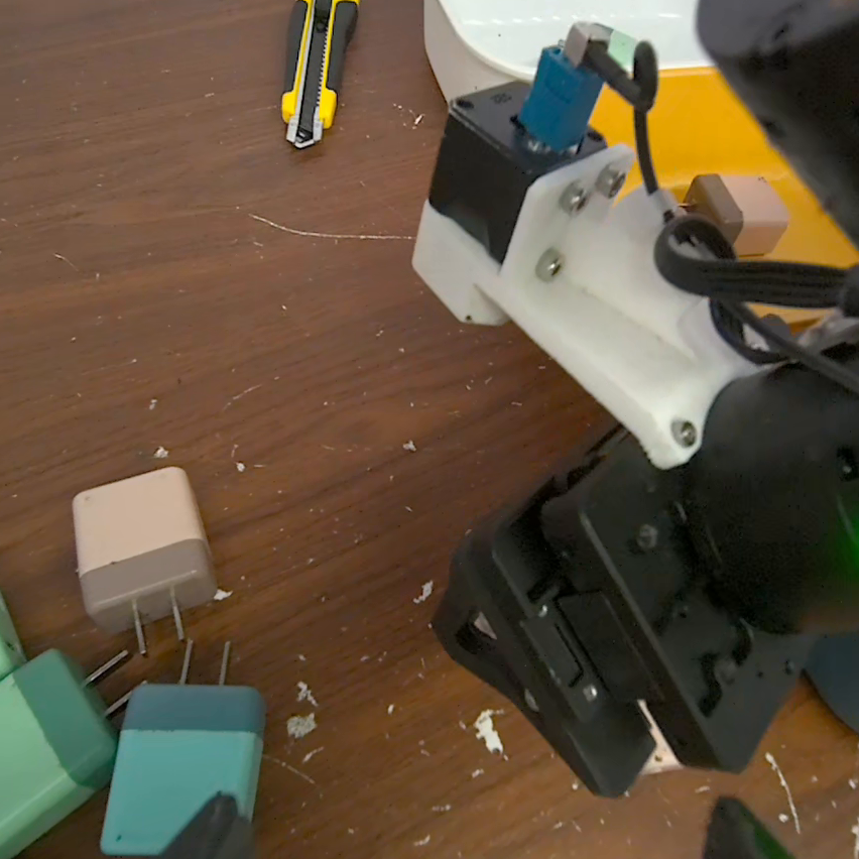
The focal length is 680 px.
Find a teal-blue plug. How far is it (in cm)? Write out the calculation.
Position in the image: (193, 731)
Opposite edges: (118, 742), (259, 764)
Span in pixels = sqrt((259 - 118)**2 + (764 - 742)**2) = 143 px
True span ~ 4.3 cm
Depth = focal length * true span / span in pixels = 680 * 4.3 / 143 = 20.4 cm
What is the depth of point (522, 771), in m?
0.247
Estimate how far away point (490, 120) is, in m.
0.158
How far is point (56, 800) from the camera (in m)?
0.201
